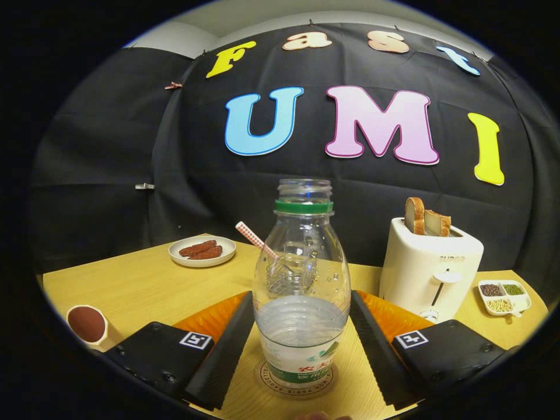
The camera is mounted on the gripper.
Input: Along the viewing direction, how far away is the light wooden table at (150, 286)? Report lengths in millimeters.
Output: 304 millimeters
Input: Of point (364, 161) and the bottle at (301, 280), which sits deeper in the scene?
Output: point (364, 161)
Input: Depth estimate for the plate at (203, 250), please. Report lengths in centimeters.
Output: 48.9 centimeters
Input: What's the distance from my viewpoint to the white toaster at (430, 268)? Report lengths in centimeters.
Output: 14.8 centimeters
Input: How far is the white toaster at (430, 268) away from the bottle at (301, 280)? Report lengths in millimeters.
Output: 159 millimeters
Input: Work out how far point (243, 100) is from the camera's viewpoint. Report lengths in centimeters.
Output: 64.2 centimeters
